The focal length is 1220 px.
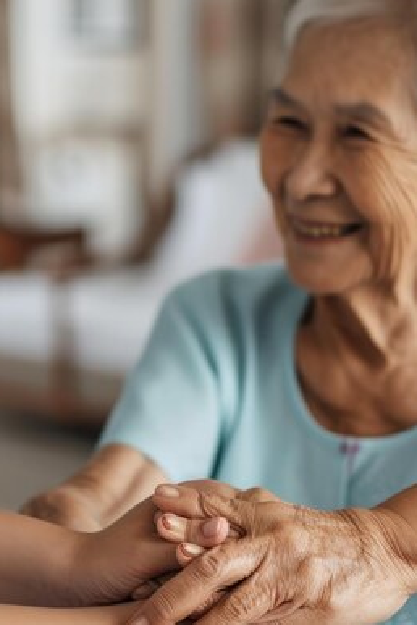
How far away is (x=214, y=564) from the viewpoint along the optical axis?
3.55 ft

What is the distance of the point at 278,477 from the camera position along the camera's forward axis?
1382 mm

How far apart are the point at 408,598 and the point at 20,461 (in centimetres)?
325

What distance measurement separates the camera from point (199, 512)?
1136mm

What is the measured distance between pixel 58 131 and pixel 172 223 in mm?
1216

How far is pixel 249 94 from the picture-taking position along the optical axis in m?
4.88

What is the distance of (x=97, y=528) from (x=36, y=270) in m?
3.41

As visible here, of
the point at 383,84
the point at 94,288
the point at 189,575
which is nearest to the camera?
the point at 189,575

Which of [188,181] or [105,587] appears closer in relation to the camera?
[105,587]

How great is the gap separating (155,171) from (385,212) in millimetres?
3928

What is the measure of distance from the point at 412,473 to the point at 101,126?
431 centimetres

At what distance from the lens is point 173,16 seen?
17.0 feet

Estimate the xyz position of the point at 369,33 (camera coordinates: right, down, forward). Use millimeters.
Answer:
(177, -309, 1355)

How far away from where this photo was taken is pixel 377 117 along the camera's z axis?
1356mm

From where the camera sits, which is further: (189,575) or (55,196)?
(55,196)

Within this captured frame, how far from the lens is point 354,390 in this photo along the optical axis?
1.41 metres

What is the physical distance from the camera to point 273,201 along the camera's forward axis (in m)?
1.47

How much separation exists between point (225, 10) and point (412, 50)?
3.60 meters

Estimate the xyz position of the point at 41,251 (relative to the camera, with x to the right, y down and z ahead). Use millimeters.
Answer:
(-652, -239, 4755)

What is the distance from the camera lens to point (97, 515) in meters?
1.34

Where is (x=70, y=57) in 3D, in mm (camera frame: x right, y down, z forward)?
(-626, -1157, 5527)

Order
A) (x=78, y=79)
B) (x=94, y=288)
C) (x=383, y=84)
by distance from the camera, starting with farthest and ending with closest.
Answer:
(x=78, y=79) → (x=94, y=288) → (x=383, y=84)

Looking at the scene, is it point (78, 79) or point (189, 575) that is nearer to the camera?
point (189, 575)
